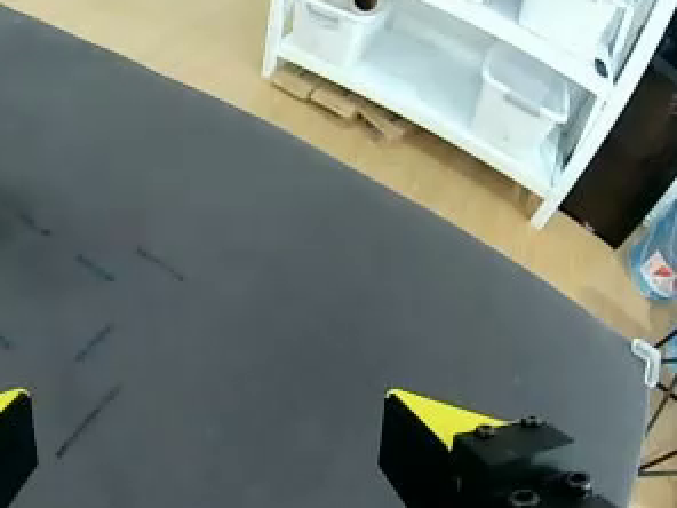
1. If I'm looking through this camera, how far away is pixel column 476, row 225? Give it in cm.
145.5 cm.
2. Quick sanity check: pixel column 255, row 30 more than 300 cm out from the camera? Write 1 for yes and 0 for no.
0
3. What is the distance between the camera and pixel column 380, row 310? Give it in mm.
347 mm.
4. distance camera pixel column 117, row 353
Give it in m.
0.278 m.
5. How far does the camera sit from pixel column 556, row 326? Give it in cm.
37.9 cm.
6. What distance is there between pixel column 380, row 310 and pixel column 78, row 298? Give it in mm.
211 mm.
